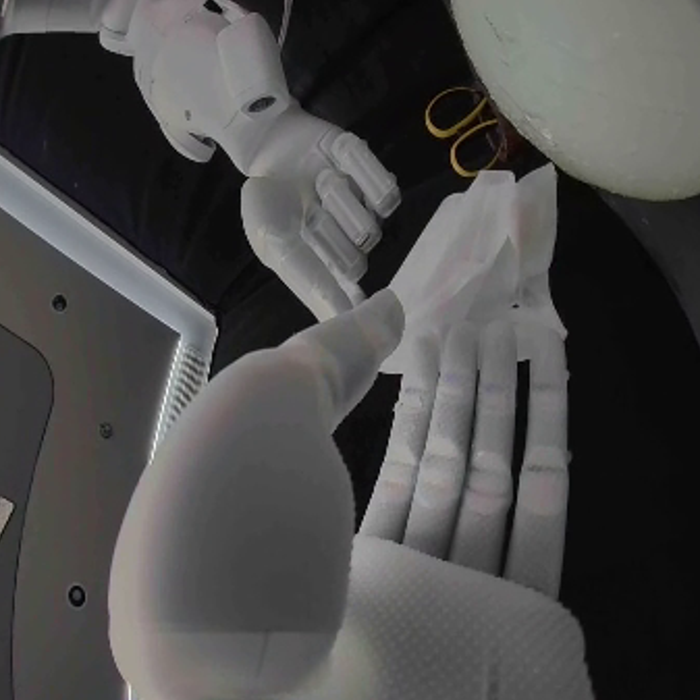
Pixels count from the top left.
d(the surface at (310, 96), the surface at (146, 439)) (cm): 141.2
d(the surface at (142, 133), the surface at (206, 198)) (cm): 38.7
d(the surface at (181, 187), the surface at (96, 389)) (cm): 84.5
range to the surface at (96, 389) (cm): 98.4
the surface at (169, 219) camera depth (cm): 121.0
